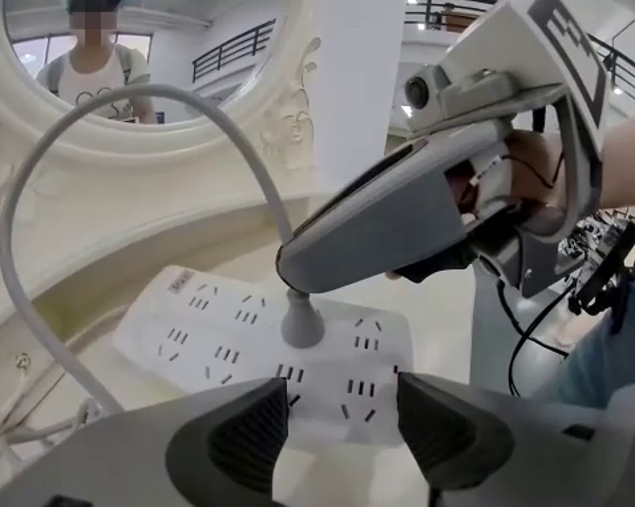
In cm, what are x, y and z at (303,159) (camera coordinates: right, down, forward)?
(-3.6, -22.2, 45.9)

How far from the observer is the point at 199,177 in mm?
286

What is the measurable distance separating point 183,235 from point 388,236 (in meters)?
0.30

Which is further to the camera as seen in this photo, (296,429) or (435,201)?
(296,429)

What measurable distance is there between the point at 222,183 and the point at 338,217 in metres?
0.32

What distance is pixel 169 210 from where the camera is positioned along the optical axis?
0.601 feet

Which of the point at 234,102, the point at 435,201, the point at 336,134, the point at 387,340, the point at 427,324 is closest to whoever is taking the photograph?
the point at 435,201

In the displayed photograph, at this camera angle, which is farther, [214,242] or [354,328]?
[214,242]

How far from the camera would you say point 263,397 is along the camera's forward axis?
0.07 meters

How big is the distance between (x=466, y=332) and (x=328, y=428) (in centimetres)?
18.5

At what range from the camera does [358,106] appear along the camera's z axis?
0.60 m

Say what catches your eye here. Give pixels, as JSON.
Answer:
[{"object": "grey plug", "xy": [303, 324]}]

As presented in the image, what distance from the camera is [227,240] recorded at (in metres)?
0.35

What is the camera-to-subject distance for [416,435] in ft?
0.19

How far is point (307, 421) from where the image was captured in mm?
83

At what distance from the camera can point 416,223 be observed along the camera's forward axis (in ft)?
0.21

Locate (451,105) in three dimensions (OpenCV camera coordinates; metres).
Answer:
(0.057, -0.069, 0.069)

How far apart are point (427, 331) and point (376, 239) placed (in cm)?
16.5
